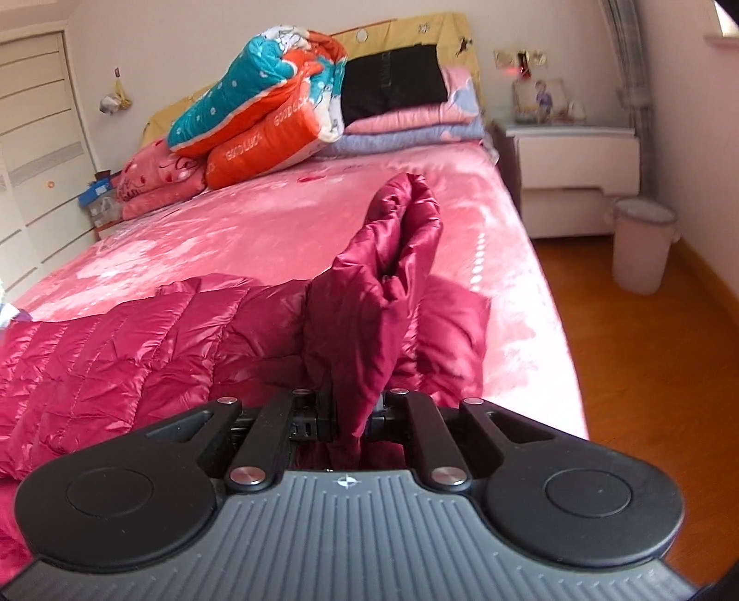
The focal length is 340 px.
Which is farther from the spot the photo was taken from, pixel (174, 38) or pixel (589, 259)?
(1) pixel (589, 259)
(2) pixel (174, 38)
2
Which is farther from the spot the photo was taken from, pixel (83, 179) or pixel (192, 158)?
(1) pixel (83, 179)
(2) pixel (192, 158)
1
Which is farther from the spot the photo was taken from, pixel (598, 309) or pixel (500, 116)?
(1) pixel (500, 116)
(2) pixel (598, 309)
1
Give me the depth of pixel (346, 192).
(1) 142.1 cm
(2) 67.9 cm
(3) 15.5 cm
(4) 32.5 cm
2
What's the as-the-crow-flies distance from pixel (598, 309) to pixel (174, 38)?
(1) 470.6 cm
(2) 972.8 cm
(3) 227.6 cm
(4) 2011.0 cm
3
